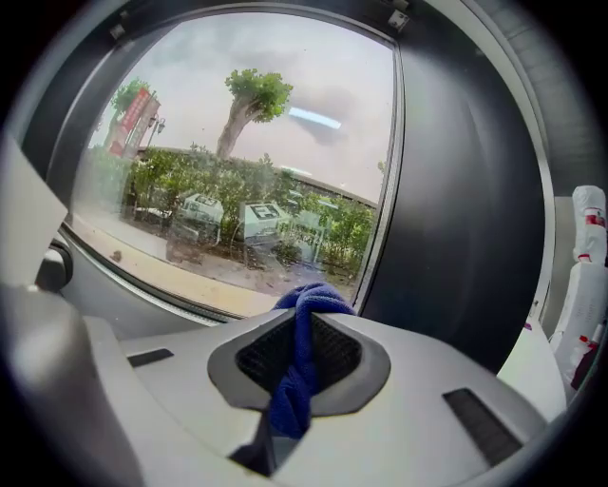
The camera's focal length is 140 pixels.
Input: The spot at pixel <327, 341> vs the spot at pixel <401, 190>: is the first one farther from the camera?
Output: No
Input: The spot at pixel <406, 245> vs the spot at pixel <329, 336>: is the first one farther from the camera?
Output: Yes
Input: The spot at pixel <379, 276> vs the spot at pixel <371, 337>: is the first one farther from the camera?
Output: Yes
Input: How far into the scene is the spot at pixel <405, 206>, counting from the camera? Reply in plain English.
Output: It's about 115 mm away.
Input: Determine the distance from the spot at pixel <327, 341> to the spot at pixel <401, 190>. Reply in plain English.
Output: It comes to 144 mm.
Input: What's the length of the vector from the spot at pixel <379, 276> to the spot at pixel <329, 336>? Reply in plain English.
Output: Just about 78 mm.
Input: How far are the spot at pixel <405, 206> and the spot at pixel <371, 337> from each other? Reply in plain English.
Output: ~113 mm
